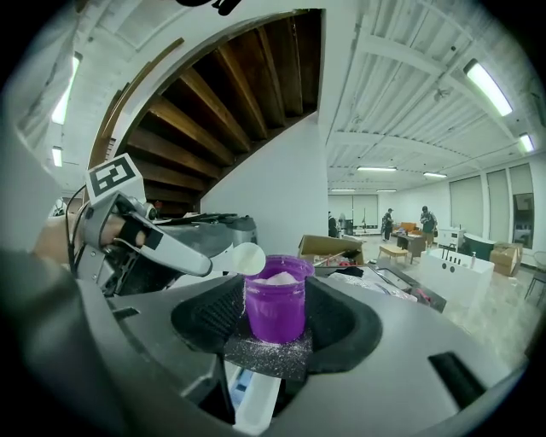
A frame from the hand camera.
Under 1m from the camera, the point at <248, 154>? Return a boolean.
false
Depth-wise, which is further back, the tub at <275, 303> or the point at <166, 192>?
point at <166, 192>
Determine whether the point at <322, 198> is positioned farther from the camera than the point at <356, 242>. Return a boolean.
true
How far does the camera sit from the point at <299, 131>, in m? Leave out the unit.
1.5
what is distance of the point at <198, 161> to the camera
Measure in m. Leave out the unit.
1.3
